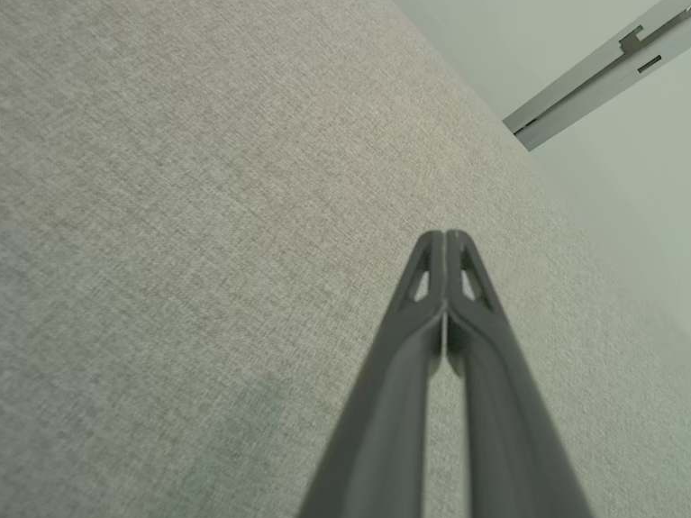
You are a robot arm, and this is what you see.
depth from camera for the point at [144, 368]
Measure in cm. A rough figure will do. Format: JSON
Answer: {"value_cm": 15}
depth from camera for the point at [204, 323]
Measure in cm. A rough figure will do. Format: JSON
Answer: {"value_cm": 16}
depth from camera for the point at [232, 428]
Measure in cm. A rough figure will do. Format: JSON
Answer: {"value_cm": 15}
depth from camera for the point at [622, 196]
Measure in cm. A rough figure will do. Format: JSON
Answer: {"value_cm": 69}
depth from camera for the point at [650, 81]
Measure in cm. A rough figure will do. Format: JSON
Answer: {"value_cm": 55}
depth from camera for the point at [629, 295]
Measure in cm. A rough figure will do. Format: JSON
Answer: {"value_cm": 38}
